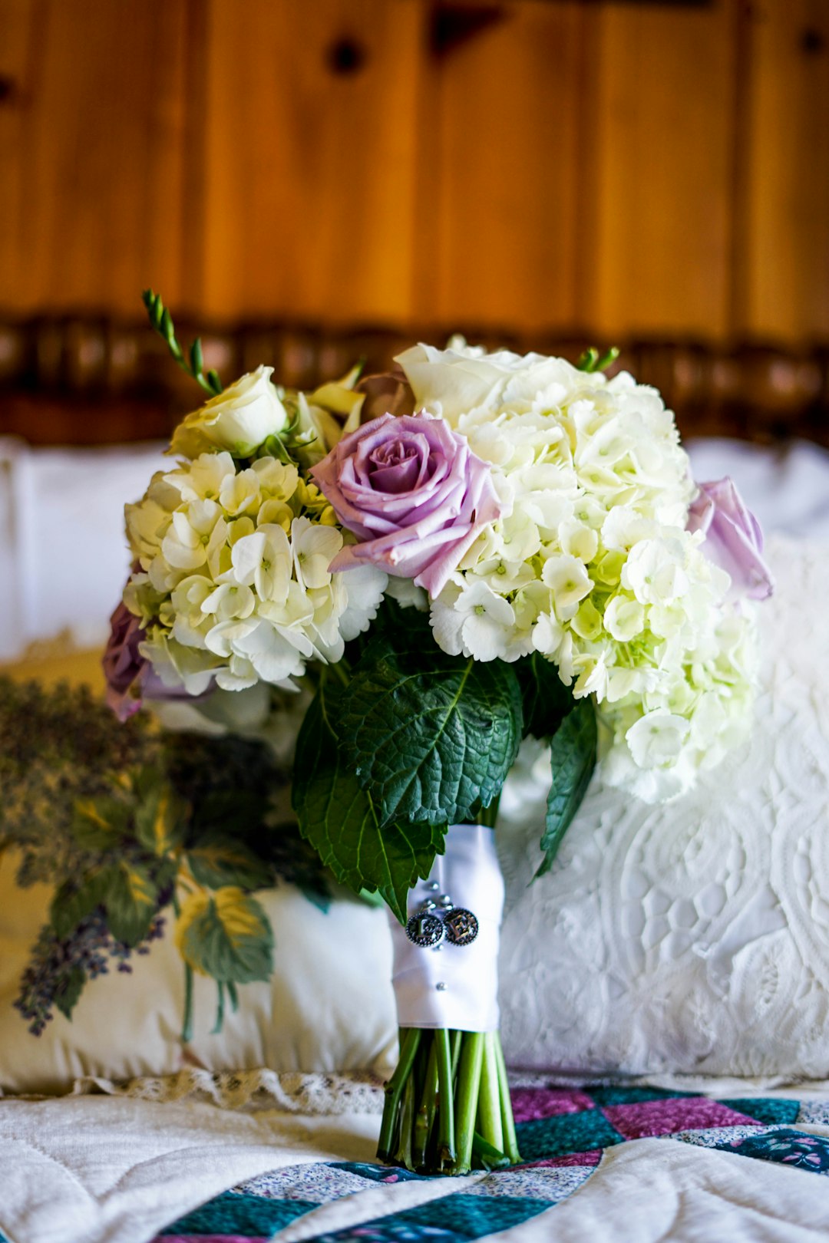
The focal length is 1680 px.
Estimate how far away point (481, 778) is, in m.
0.68
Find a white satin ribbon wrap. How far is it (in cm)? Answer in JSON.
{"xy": [449, 958], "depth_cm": 71.6}
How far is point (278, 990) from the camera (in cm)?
81.7
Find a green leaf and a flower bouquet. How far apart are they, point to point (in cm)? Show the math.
Green leaf: pixel (355, 813), depth ~ 70.1 cm
Flower bouquet: pixel (447, 647), depth ~ 68.0 cm
Offset in the image plane ~ 8.0 cm
Depth offset = 70.1 - 68.0 = 2.1 cm
Straight-line distance = sqrt(offset in the image plane**2 + depth offset**2) = sqrt(8.0**2 + 2.1**2) = 8.3 cm
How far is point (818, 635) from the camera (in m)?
0.85
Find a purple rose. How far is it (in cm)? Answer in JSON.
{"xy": [407, 497], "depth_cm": 65.2}
